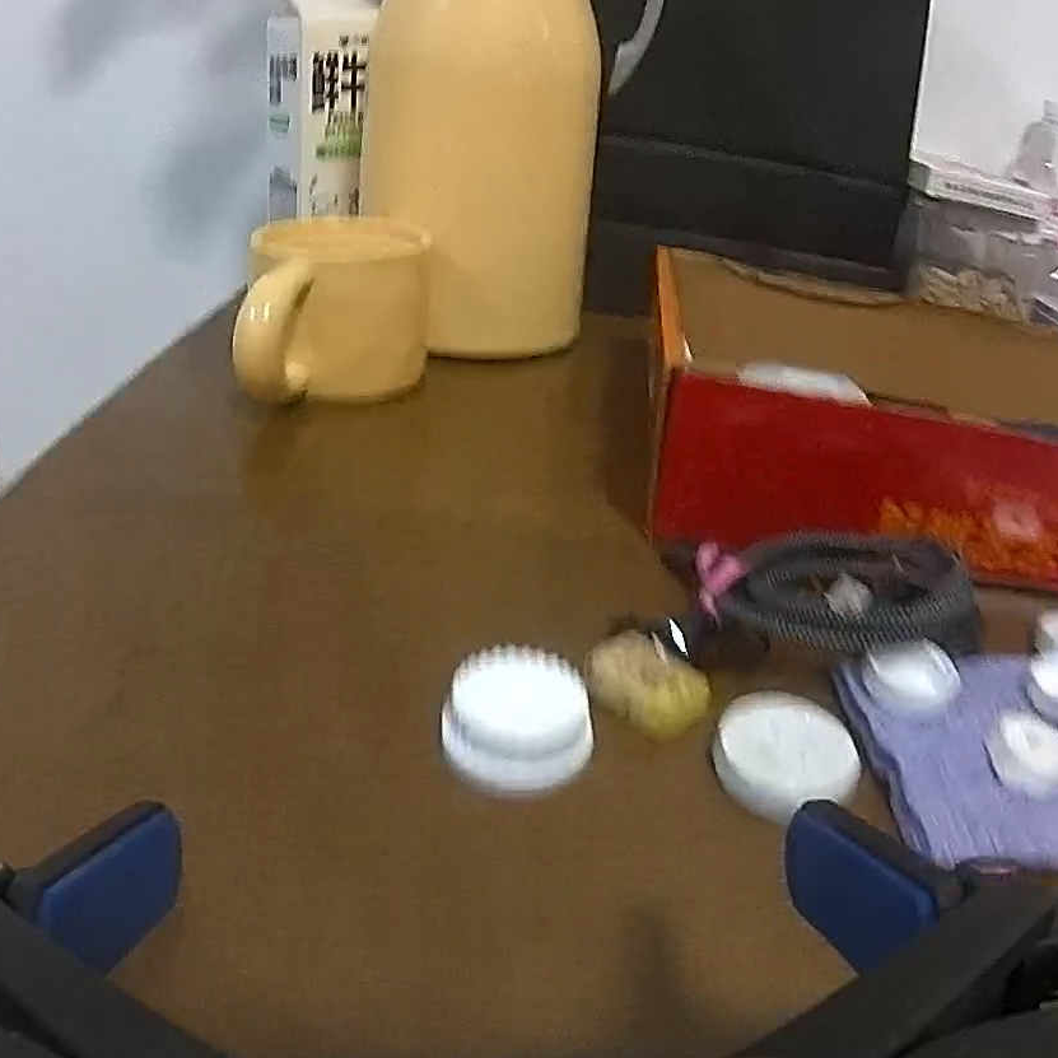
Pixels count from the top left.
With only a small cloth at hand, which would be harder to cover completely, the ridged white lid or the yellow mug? the yellow mug
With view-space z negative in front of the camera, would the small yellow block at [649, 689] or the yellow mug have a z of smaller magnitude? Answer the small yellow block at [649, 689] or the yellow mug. the small yellow block
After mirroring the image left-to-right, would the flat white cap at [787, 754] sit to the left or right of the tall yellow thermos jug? left
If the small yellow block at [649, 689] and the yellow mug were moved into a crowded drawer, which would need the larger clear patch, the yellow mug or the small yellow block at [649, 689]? the yellow mug
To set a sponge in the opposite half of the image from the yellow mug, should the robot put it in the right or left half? right
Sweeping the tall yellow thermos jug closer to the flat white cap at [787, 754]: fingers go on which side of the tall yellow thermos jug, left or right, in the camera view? left
